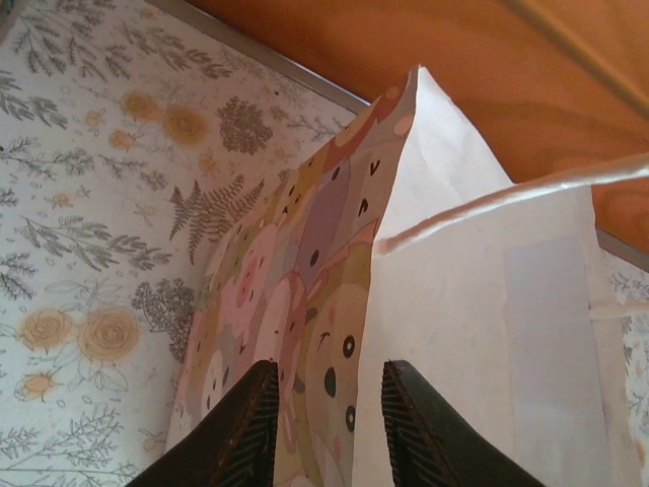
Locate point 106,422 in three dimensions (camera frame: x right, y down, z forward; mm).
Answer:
(-159, 131, 286)

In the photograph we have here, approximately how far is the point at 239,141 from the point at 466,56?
0.27 m

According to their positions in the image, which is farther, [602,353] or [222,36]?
[222,36]

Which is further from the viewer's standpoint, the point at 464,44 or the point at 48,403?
the point at 464,44

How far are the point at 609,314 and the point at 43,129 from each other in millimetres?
390

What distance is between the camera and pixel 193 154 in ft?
1.20

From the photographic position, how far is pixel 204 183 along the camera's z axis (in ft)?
1.20

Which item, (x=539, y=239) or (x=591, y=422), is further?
(x=539, y=239)

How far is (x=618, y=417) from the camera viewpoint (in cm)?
15.0

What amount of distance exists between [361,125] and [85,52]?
314 millimetres

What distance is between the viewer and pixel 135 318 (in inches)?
12.25

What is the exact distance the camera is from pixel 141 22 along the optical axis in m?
0.37

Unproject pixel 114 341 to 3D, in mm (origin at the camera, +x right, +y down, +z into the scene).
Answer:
(-161, 76, 300)

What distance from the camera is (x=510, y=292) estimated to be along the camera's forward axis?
18.9 centimetres

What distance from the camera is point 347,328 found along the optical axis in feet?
0.33

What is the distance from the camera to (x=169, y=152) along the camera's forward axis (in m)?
0.36

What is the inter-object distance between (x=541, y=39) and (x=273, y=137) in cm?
29.8
